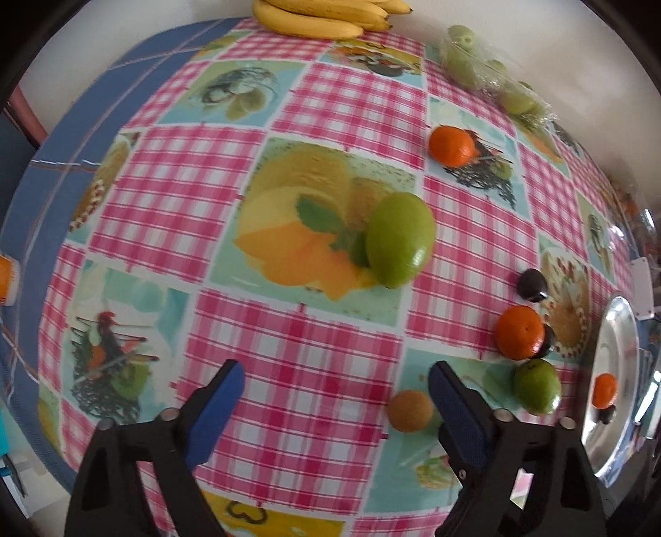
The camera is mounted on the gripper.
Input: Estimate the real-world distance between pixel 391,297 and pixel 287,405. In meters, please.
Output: ~0.086 meters.
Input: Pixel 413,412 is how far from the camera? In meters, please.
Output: ~0.116 meters.
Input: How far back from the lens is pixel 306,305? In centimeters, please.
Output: ~14.1 centimeters.
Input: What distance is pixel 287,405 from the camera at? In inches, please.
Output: ~5.0 inches.
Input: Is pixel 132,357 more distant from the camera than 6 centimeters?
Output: Yes.
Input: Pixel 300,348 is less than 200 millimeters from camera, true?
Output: Yes.
